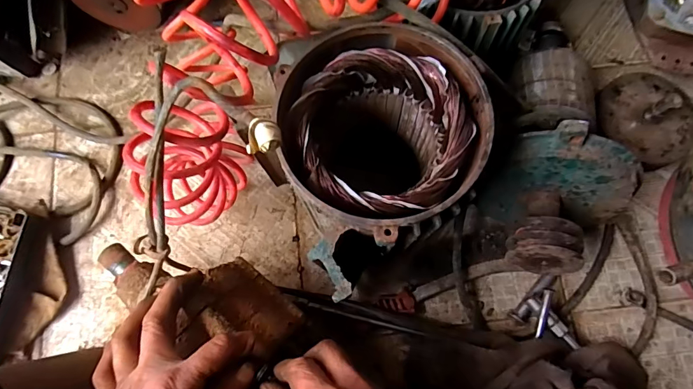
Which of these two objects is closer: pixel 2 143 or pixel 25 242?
pixel 25 242

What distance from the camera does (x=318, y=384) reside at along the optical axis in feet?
0.879

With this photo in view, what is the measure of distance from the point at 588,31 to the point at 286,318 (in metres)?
0.554

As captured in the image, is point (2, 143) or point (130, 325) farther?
point (2, 143)

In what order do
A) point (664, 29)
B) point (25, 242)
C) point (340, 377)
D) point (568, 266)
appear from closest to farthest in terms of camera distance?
1. point (340, 377)
2. point (568, 266)
3. point (25, 242)
4. point (664, 29)

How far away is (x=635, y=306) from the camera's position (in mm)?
464

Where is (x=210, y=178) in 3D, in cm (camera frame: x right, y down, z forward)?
(-12.7, -1.5, 37.9)

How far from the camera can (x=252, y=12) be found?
0.340m

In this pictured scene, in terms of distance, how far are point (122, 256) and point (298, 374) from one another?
23.7 cm

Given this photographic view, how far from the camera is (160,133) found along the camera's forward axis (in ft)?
0.986

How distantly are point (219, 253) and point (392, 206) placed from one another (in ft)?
0.900

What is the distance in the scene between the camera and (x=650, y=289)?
453 mm

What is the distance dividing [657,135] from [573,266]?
0.247 metres

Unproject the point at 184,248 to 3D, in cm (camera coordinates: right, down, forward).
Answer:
(-19.6, 6.6, 49.3)

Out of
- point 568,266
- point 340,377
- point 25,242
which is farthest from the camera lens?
point 25,242

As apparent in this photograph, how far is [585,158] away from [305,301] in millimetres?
311

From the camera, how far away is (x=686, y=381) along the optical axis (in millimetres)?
445

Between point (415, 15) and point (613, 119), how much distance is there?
31.9 cm

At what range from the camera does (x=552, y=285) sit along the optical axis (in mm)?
471

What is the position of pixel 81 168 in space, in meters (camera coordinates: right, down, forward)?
(-0.339, -0.033, 0.522)

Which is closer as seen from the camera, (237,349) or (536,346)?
(237,349)

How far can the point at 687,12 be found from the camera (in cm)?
47.9

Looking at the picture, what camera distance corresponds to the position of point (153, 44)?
1.870 feet
